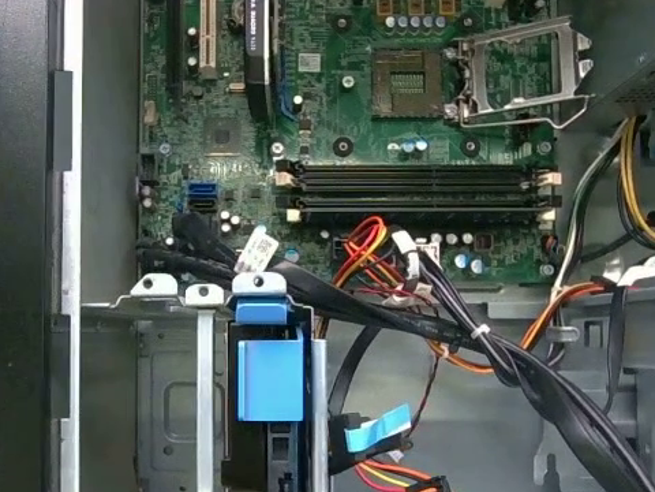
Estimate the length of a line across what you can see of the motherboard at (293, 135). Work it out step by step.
Real size ~ 24.3 cm
Edges: (141, 135), (553, 135)
Apparent size = 553 - 141 = 412 px
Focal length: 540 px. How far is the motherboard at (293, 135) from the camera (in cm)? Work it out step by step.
Distance = focal length * real size / apparent size = 540 * 24.3 / 412 = 31.8 cm
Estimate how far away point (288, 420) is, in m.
0.176
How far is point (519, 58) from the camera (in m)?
0.319
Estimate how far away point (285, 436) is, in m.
0.180
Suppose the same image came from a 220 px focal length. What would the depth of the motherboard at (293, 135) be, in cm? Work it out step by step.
Distance = focal length * real size / apparent size = 220 * 24.3 / 412 = 13.0 cm
